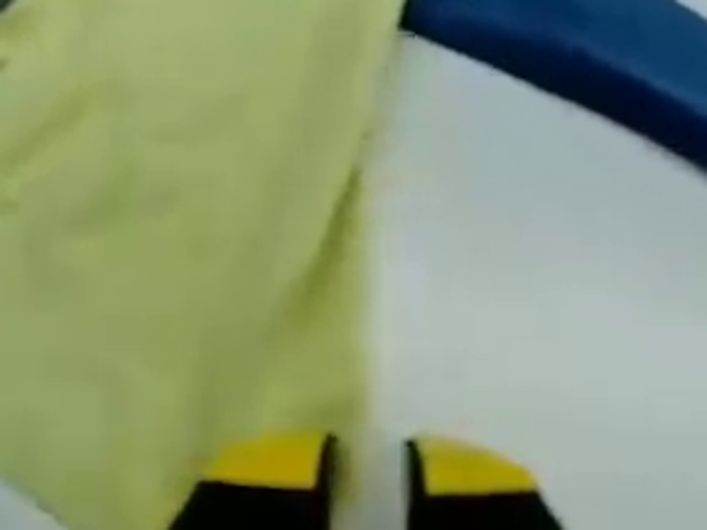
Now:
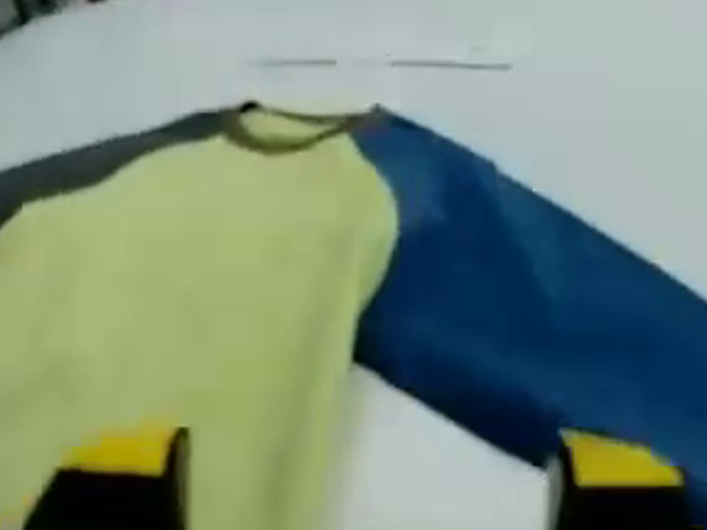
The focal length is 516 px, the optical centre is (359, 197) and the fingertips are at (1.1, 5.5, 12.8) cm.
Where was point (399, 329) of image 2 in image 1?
[445, 10]
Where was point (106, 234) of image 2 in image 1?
out of view
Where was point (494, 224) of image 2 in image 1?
out of view
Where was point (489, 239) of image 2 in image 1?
out of view
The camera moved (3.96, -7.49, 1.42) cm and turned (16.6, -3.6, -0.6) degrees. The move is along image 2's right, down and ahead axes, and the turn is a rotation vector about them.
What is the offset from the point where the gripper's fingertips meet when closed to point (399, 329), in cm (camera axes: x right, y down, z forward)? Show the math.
Match in image 1: (445, 10)
Lens distortion: too large to triangulate
Depth by eye ≈ 21.7 cm
Right of the camera = (x − centre x) × depth ÷ focal length = (399 − 359) × 21.7 ÷ 516 = 1.7 cm
Down from the camera = (y − centre y) × depth ÷ focal length = (329 − 197) × 21.7 ÷ 516 = 5.6 cm
From the fingertips = (right, down, depth) − fingertips = (1.7, 5.6, 21.7) − (1.1, 5.5, 12.8) = (0.6, 0.1, 8.9) cm
Between the fingers? no
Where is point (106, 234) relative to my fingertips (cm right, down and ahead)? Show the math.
Match in image 1: out of view, so can't triangulate
Depth by eye ≈ 31.5 cm
Right of the camera ≈ -16.9 cm
Down from the camera ≈ 2.5 cm
From the fingertips = (right, down, depth) − fingertips = (-16.9, 2.5, 31.5) − (1.1, 5.5, 12.8) = (-18.0, -3.0, 18.7) cm
Between the fingers? no
